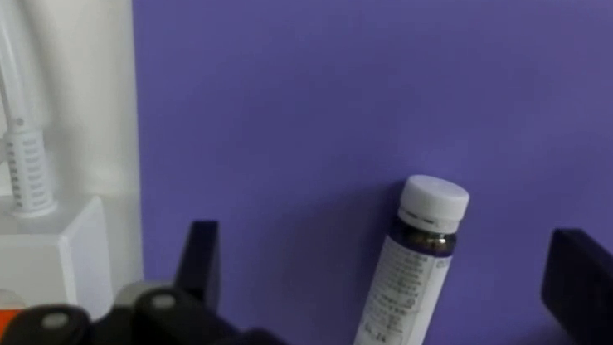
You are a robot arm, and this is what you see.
Q1. What distance is the spot at <55, 178> from the camera at? A rough figure will do.
A1. 22 cm

Q2. So is the spot at <480, 209> further from the camera than 55 cm, would you say?
A2. No

Q3. What's the depth of the spot at <543, 317> in this frame? A rough figure will do.
A3. 25 cm

Q4. distance from camera to the spot at <226, 257>? A rough figure will do.
A4. 23 cm

Q5. Checking: how far is the spot at <90, 108> from my camera right now? A rough figure will do.
A5. 21 cm

Q6. Estimate, in the real 3D scene, the distance from the spot at <226, 257> to the spot at <367, 113>. A rough figure will do.
A6. 8 cm

Q7. distance from camera to the spot at <429, 129>? A rough figure will do.
A7. 22 cm

